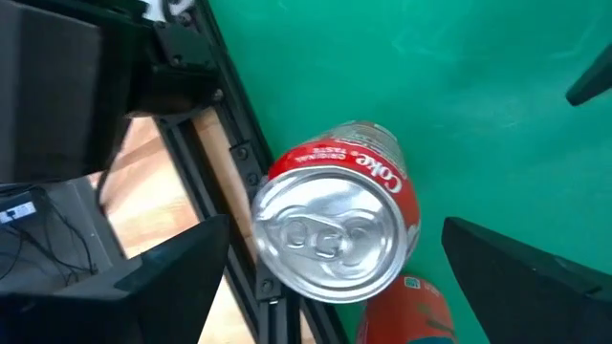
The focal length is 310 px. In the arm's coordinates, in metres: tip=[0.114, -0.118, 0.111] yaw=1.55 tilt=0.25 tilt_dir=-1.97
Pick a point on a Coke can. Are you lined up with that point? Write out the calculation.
Coke can: pixel (334, 229)
Where the gripper would land: (337, 228)
Gap right in the picture ≈ -0.001 m
Gap up in the picture ≈ 0.001 m
Picture right, in the arm's axes = (cos(yaw), sin(yaw)) = (cos(1.55), sin(1.55)) = (0.021, 1.000)
Picture up, in the arm's axes = (-sin(yaw), cos(yaw)) = (-1.000, 0.021)
Move = gap right × picture right + gap up × picture up = -0.001 × (0.021, 1.000) + 0.001 × (-1.000, 0.021) = (-0.001, -0.001) m
Goal = tip + move = (0.114, -0.118) + (-0.001, -0.001) = (0.113, -0.119) m
Length of the move = √((-0.001)² + (-0.001)²) = 0.001 m
Lined up (within 0.02 m)? 0.001 < 0.02, so yes
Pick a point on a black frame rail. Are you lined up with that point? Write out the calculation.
Black frame rail: pixel (239, 163)
Where the gripper would land: (337, 228)
Gap right in the picture ≈ -0.085 m
Gap up in the picture ≈ -0.002 m
Picture right, in the arm's axes = (cos(yaw), sin(yaw)) = (cos(1.55), sin(1.55)) = (0.021, 1.000)
Picture up, in the arm's axes = (-sin(yaw), cos(yaw)) = (-1.000, 0.021)
Move = gap right × picture right + gap up × picture up = -0.085 × (0.021, 1.000) + (-0.002) × (-1.000, 0.021) = (0.000, -0.085) m
Goal = tip + move = (0.114, -0.118) + (0.000, -0.085) = (0.114, -0.203) m
Length of the move = √(0.000² + (-0.085)²) = 0.085 m
Lined up (within 0.02 m)? 0.085 ≥ 0.02, so no
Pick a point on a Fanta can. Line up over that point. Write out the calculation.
Fanta can: pixel (406, 311)
Where the gripper would land: (337, 228)
Gap right in the picture ≈ 0.034 m
Gap up in the picture ≈ -0.080 m
Picture right, in the arm's axes = (cos(yaw), sin(yaw)) = (cos(1.55), sin(1.55)) = (0.021, 1.000)
Picture up, in the arm's axes = (-sin(yaw), cos(yaw)) = (-1.000, 0.021)
Move = gap right × picture right + gap up × picture up = 0.034 × (0.021, 1.000) + (-0.080) × (-1.000, 0.021) = (0.081, 0.032) m
Goal = tip + move = (0.114, -0.118) + (0.081, 0.032) = (0.195, -0.086) m
Length of the move = √(0.081² + 0.032²) = 0.087 m
Lined up to begin with (within 0.02 m)? 0.087 ≥ 0.02, so no
